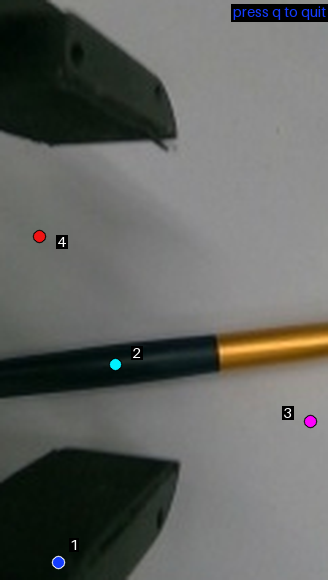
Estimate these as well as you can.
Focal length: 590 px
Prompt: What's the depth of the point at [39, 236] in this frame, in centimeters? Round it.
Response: about 13 cm

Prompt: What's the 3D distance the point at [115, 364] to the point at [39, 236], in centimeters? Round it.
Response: about 3 cm

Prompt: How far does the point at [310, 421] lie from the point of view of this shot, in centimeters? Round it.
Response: about 12 cm

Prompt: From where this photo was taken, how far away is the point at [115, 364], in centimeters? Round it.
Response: about 12 cm

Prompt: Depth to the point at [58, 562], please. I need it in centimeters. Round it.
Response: about 7 cm

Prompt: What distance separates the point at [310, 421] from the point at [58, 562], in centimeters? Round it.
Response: about 6 cm

